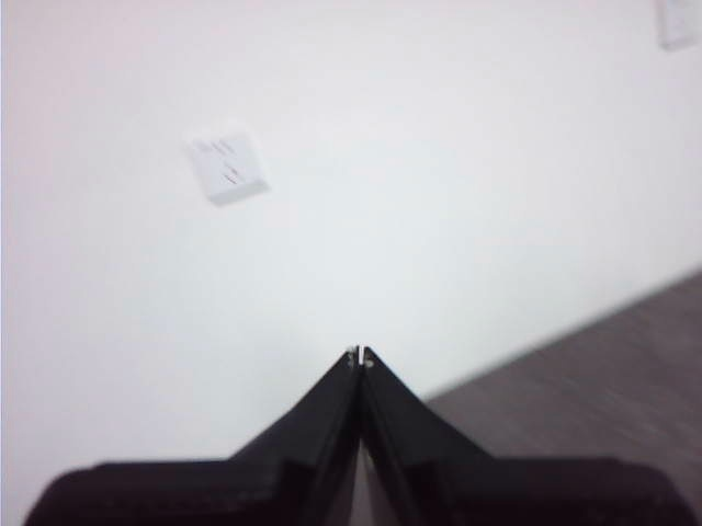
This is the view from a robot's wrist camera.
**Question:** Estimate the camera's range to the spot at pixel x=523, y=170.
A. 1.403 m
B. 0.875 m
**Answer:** B.

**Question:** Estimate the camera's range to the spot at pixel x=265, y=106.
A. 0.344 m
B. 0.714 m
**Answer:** B.

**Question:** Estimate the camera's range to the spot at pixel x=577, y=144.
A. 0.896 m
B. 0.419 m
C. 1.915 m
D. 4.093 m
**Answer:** A.

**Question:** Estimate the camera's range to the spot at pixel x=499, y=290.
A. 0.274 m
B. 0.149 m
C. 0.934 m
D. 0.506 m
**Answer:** C.

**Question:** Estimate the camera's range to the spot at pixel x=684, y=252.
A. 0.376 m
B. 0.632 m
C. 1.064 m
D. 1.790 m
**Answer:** C.

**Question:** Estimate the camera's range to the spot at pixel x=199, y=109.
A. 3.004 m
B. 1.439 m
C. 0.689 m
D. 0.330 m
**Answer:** C.

